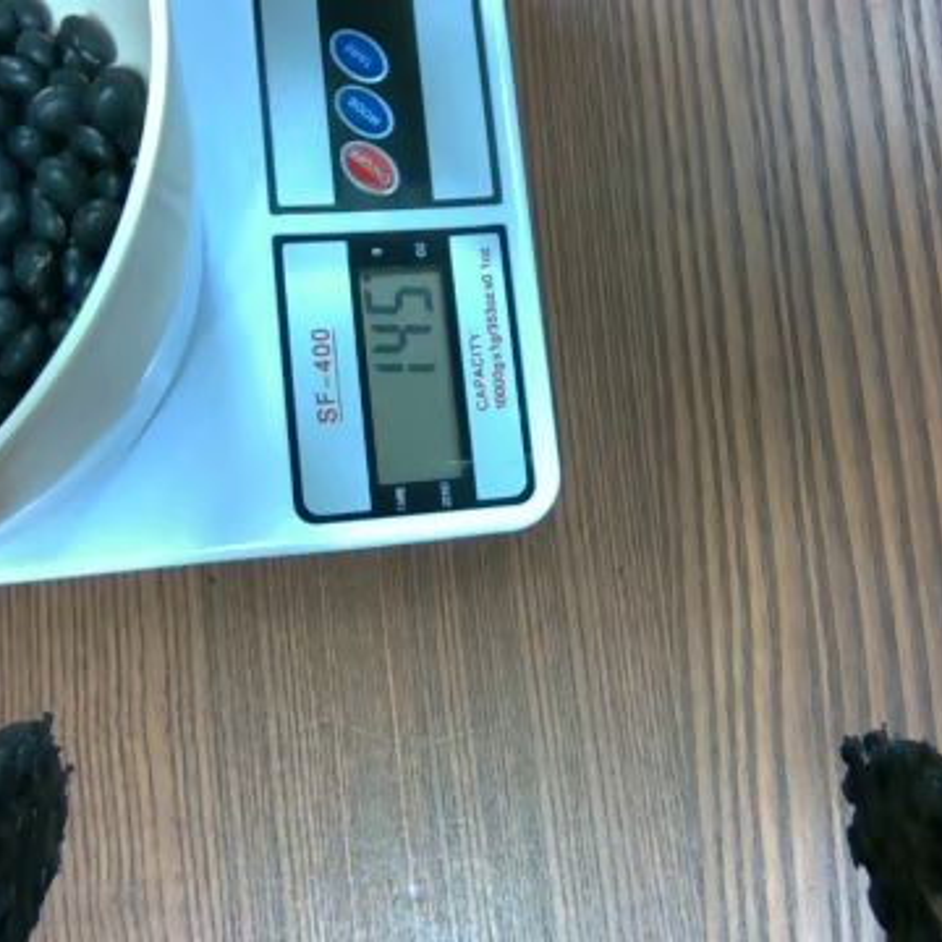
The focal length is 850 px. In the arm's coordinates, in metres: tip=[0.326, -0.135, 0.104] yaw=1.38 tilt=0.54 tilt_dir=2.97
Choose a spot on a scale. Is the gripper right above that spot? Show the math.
Scale: pixel (351, 433)
Spot straight below the gripper: (482, 645)
Error right in the picture: about -0.030 m
Error up in the picture: about 0.051 m
Picture right, in the arm's axes = (cos(yaw), sin(yaw)) = (cos(1.38), sin(1.38)) = (0.190, 0.982)
Picture up, in the arm's axes = (-sin(yaw), cos(yaw)) = (-0.982, 0.190)
Move = error right * picture right + error up * picture up = -0.030 * (0.190, 0.982) + 0.051 * (-0.982, 0.190) = (-0.056, -0.020) m
Goal = tip + move = (0.326, -0.135) + (-0.056, -0.020) = (0.270, -0.155) m
Distance to move = sqrt((-0.056)^2 + (-0.020)^2) = 0.059 m
Lined up (within 0.02 m)? 0.059 >= 0.02, so no
